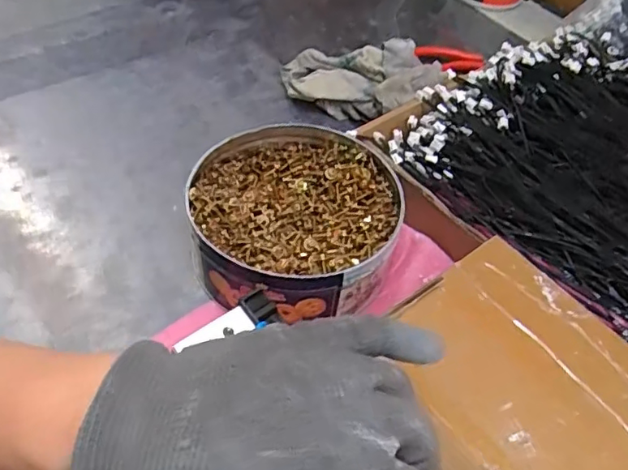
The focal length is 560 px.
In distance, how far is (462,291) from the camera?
0.343 metres

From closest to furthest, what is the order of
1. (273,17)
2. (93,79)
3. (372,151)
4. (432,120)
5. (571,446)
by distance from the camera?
(571,446), (372,151), (432,120), (93,79), (273,17)

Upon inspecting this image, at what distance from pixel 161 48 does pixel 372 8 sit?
0.279 m

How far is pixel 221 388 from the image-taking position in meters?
0.194

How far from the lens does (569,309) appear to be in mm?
339

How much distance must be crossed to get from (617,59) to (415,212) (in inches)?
11.98

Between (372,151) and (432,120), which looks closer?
(372,151)

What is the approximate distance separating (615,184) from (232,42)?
1.298 ft

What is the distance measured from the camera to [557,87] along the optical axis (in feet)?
1.625

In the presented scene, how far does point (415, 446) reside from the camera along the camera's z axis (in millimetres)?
204

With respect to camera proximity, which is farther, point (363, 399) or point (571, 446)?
point (571, 446)

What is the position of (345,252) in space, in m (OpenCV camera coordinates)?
(0.021, 0.011, 0.370)

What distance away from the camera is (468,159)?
46.7 cm

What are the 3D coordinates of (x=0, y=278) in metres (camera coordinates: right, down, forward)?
(-0.216, 0.030, 0.390)

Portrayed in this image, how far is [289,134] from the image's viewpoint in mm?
447

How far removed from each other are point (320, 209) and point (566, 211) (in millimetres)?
195

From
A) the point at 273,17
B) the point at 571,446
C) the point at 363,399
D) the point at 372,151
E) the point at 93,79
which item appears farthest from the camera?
the point at 273,17

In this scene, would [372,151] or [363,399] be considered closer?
[363,399]

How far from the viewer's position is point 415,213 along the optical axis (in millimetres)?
417

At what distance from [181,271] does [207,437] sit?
0.238m

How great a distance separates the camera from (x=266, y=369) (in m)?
0.199

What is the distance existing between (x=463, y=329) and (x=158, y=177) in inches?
11.06

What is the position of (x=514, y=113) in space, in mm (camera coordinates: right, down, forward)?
(173, -105, 482)
